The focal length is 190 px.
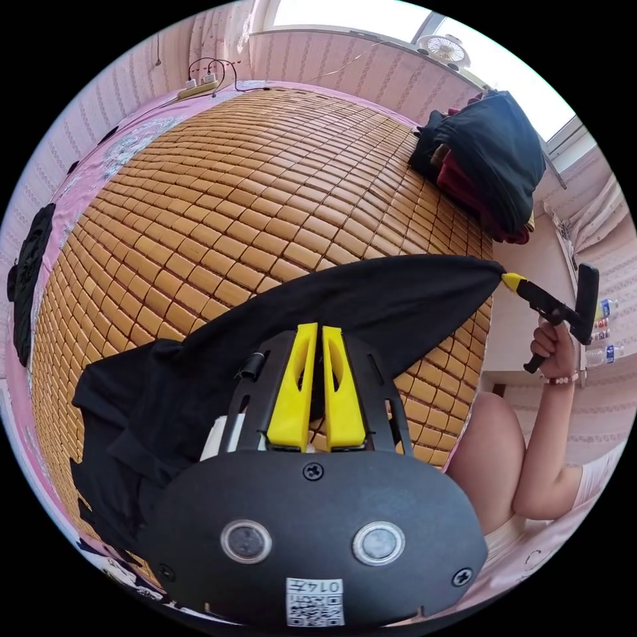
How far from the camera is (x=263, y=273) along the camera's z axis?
205mm

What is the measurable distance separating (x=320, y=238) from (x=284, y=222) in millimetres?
53

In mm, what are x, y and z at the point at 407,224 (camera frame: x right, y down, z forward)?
(136, -161, 257)

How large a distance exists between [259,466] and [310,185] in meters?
0.322

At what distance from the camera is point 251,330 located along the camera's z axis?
191mm

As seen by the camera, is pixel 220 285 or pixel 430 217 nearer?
pixel 220 285

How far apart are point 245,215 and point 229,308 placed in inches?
5.10

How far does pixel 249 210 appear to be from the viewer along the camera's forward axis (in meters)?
0.215

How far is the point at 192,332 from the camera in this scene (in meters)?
0.178

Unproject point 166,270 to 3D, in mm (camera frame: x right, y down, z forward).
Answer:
(-198, -70, 182)

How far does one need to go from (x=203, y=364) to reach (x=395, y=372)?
0.223 meters

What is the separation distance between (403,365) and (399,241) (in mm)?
178

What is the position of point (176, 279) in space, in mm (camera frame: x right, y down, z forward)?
(-179, -57, 184)

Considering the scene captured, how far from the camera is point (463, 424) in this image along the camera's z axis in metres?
0.218

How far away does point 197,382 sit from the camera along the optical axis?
17.3 cm

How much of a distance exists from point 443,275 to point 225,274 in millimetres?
295

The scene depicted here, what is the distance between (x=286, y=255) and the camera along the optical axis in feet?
0.697

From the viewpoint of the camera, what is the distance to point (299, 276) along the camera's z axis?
8.24 inches

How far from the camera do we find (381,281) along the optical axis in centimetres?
22.1

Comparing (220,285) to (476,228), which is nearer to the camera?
(220,285)

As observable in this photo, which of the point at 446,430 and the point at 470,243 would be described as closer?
the point at 446,430
